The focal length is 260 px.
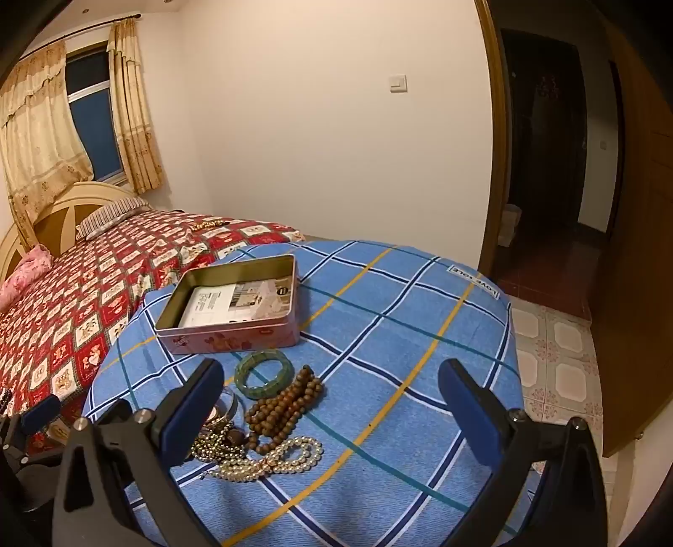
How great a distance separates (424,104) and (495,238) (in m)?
0.717

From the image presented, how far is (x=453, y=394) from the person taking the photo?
0.090 m

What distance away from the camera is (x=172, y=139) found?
1.759 meters

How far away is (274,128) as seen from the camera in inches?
55.89

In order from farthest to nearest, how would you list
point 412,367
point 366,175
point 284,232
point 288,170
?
point 288,170 → point 366,175 → point 284,232 → point 412,367

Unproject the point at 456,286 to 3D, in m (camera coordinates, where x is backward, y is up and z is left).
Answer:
(-0.338, 0.001, -0.183)

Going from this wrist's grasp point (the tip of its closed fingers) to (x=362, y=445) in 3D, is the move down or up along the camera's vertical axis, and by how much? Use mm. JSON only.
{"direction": "down", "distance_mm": 101}

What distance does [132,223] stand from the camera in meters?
1.194

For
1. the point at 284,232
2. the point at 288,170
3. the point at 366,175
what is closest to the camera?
the point at 284,232

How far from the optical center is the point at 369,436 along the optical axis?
7.79 inches

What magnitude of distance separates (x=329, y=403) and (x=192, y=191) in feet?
8.379

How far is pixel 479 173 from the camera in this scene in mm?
937

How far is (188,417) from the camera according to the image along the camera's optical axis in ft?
0.225

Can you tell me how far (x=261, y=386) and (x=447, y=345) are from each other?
21.0 centimetres

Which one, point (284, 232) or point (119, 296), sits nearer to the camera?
point (119, 296)

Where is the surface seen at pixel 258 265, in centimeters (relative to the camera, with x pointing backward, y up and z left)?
(-40.6, 3.5, 11.4)

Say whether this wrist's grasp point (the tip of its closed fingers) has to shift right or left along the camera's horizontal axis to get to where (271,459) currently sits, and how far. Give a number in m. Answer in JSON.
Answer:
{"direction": "left", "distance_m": 0.051}

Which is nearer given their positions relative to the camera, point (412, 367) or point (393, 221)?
point (412, 367)

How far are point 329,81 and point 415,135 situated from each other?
55.9 centimetres

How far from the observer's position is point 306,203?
163.0 centimetres

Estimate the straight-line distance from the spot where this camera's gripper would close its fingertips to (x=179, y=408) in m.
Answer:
0.080

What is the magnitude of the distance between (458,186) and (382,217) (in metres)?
0.466

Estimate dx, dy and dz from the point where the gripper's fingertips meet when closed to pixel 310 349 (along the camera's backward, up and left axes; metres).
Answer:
(-0.166, -0.036, 0.023)

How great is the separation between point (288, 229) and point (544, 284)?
60.16 inches

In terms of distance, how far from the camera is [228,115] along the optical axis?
1553mm

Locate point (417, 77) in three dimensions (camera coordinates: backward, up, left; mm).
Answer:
(-822, 942, -396)

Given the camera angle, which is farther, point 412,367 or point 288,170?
point 288,170
